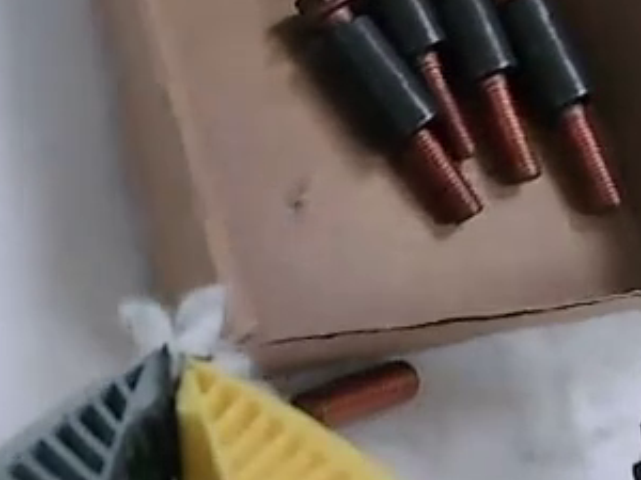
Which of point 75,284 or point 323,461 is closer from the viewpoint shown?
point 323,461

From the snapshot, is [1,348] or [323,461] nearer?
[323,461]

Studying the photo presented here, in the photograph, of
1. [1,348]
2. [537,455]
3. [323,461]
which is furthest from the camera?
[537,455]

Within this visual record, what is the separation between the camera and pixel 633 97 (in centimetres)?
27.8

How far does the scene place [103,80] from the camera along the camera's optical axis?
0.779 feet

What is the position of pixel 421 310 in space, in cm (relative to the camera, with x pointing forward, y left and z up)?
(25.0, -2.6, -1.8)

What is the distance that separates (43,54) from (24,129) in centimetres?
2.2

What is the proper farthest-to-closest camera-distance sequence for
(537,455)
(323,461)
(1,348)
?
(537,455) > (1,348) > (323,461)

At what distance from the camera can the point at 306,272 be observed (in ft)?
0.788

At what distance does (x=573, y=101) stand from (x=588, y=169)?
0.064 ft

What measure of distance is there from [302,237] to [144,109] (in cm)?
5.3

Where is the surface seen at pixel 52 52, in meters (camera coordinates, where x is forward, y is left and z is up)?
(0.235, 0.067, 0.047)

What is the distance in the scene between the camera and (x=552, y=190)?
28.0 centimetres

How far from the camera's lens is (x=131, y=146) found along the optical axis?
0.228 meters

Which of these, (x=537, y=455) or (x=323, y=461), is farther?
(x=537, y=455)

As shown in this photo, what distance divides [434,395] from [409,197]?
0.052m

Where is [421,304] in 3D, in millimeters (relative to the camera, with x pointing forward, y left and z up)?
(251, -26, -16)

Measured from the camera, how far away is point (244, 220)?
0.238 meters

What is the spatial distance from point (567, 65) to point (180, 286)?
0.132 metres

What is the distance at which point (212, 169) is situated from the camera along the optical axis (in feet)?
0.783

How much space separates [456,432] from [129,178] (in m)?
0.102

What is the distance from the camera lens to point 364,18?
26.4 cm

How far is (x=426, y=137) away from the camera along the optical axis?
257mm
